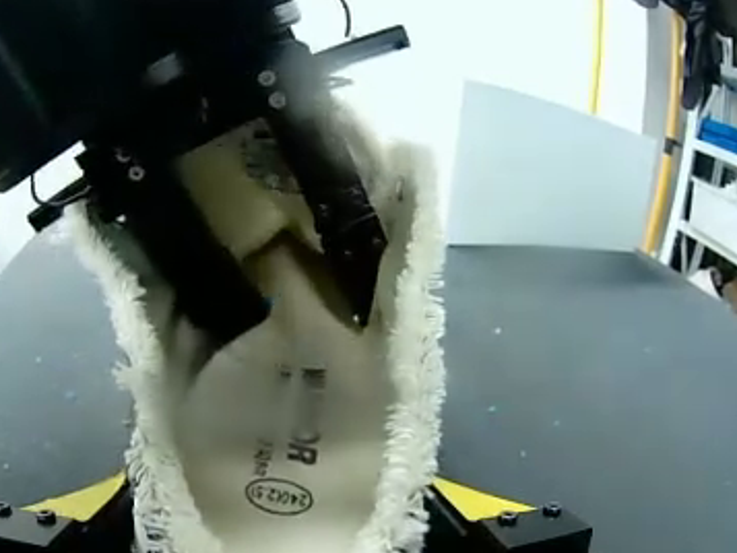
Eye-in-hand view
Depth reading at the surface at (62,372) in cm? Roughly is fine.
16 centimetres
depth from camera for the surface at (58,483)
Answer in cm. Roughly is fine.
10 centimetres
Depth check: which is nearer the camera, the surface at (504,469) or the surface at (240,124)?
the surface at (240,124)
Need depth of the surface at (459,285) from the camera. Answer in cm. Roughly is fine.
29 centimetres
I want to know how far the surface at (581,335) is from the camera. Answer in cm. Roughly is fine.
25 centimetres
